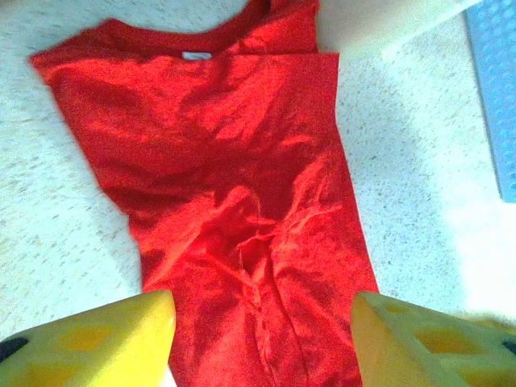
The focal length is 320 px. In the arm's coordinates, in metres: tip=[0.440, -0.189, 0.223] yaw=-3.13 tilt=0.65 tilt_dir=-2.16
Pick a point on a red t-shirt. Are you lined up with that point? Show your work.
Red t-shirt: at (218, 152)
Spot straight below the gripper: (177, 242)
Gap right in the picture ≈ 0.038 m
Gap up in the picture ≈ 0.081 m
Picture right, in the arm's axes = (cos(yaw), sin(yaw)) = (cos(-3.13), sin(-3.13)) = (-1.000, -0.012)
Picture up, in the arm's axes = (-sin(yaw), cos(yaw)) = (0.012, -1.000)
Move = gap right · picture right + gap up · picture up = 0.038 · (-1.000, -0.012) + 0.081 · (0.012, -1.000) = (-0.037, -0.081) m
Target = tip + move = (0.440, -0.189) + (-0.037, -0.081) = (0.403, -0.270) m
Distance to move = √((-0.037)² + (-0.081)²) = 0.089 m
Lined up (within 0.02 m)? 0.089 ≥ 0.02, so no
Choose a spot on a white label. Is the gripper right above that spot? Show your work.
White label: at (187, 56)
Spot straight below the gripper: (177, 242)
Gap right in the picture ≈ 0.008 m
Gap up in the picture ≈ 0.166 m
Picture right, in the arm's axes = (cos(yaw), sin(yaw)) = (cos(-3.13), sin(-3.13)) = (-1.000, -0.012)
Picture up, in the arm's axes = (-sin(yaw), cos(yaw)) = (0.012, -1.000)
Move = gap right · picture right + gap up · picture up = 0.008 · (-1.000, -0.012) + 0.166 · (0.012, -1.000) = (-0.006, -0.166) m
Target = tip + move = (0.440, -0.189) + (-0.006, -0.166) = (0.434, -0.355) m
Distance to move = √((-0.006)² + (-0.166)²) = 0.166 m
Lined up (within 0.02 m)? 0.166 ≥ 0.02, so no
